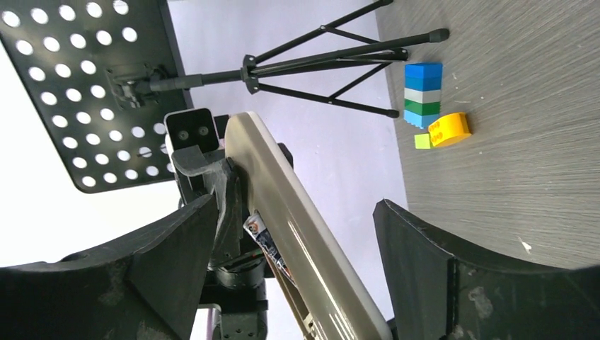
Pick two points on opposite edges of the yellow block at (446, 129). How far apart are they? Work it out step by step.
Physical span ≈ 5.4 cm
Edge pixels: (429, 134), (468, 124)
Span in pixels = sqrt((468 - 429)^2 + (134 - 124)^2) = 40 px
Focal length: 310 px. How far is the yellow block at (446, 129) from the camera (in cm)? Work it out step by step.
Depth = focal length * physical span / span in pixels = 310 * 5.4 / 40 = 41.9 cm
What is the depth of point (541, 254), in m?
0.335
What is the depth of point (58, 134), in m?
0.570
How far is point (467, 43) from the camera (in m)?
0.406
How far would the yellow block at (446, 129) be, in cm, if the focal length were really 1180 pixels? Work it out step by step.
Depth = focal length * physical span / span in pixels = 1180 * 5.4 / 40 = 159.3 cm
